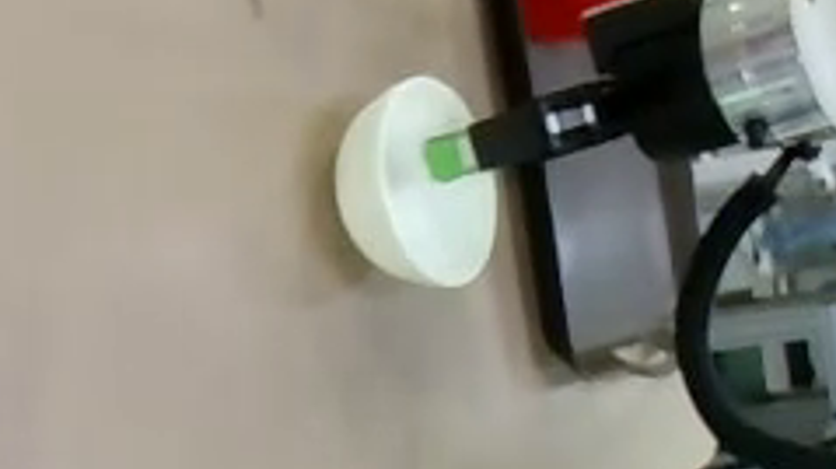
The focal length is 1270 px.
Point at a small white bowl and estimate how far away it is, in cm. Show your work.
Position in the image: (428, 232)
Opposite edges: (416, 78), (416, 281)
Size in pixels = 281 − 78 = 203 px
True size ≈ 11.0 cm
Distance from the camera = focal length × true size / size in pixels = 1270 × 11.0 / 203 = 68.8 cm
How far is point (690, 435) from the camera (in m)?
1.090
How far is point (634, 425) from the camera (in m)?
0.987
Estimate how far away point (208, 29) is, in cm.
59.5
